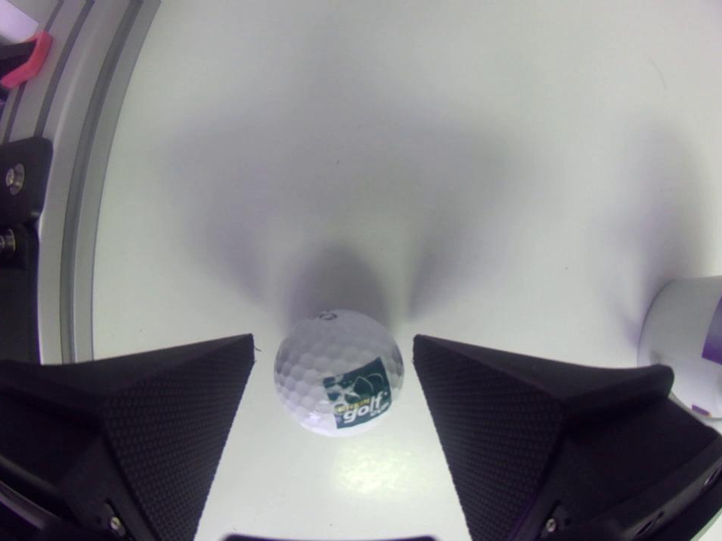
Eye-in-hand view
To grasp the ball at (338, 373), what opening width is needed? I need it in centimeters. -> 4 cm.
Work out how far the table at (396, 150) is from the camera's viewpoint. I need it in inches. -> 5 in.
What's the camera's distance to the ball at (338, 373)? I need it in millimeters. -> 91 mm.
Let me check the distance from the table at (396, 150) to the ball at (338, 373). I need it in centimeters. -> 9 cm.
